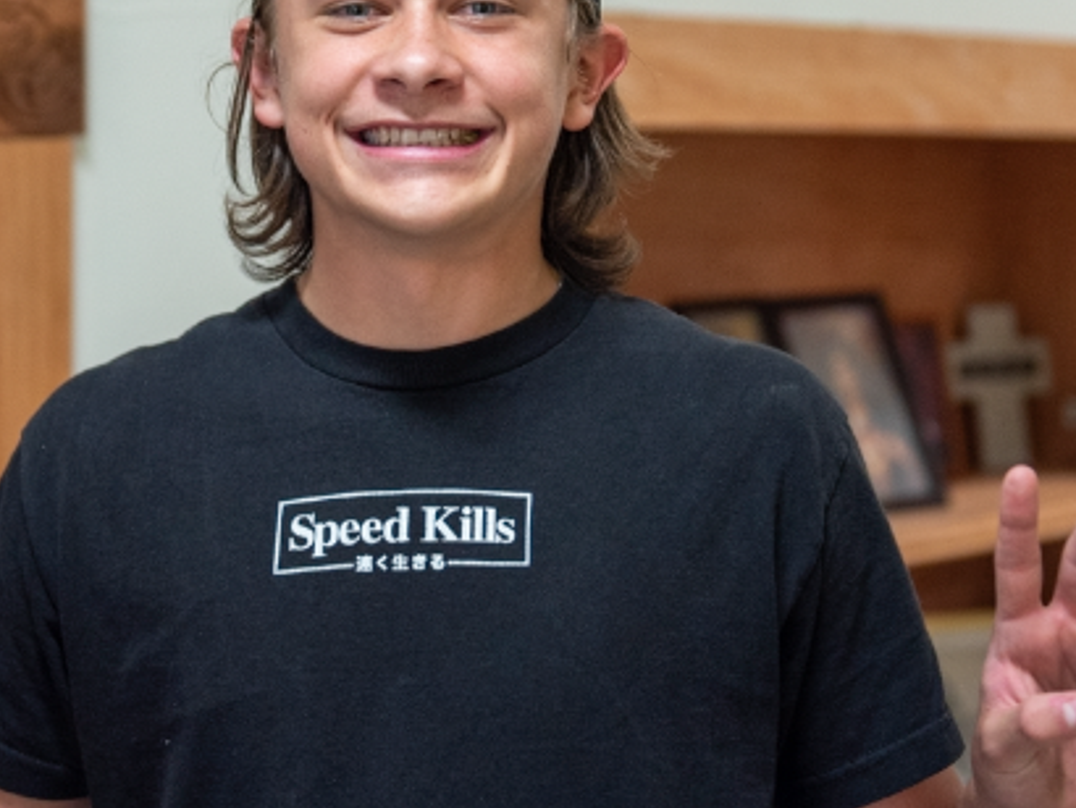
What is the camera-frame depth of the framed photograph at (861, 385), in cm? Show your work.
Opposite edges: (820, 297), (893, 508)
Physical size parallel to the image plane ≈ 25.5 cm
Size in the image = √((893 − 820)² + (508 − 297)²) = 223 px
Focal length ≈ 2070 px
Depth = focal length × physical size / size in the image = 2070 × 25.5 / 223 = 236.7 cm
